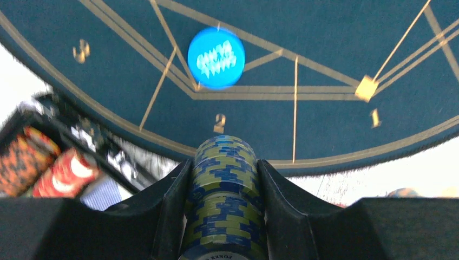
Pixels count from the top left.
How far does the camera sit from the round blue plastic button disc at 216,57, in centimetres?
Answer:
20.3 cm
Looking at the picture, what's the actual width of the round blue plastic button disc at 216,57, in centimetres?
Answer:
5.0 cm
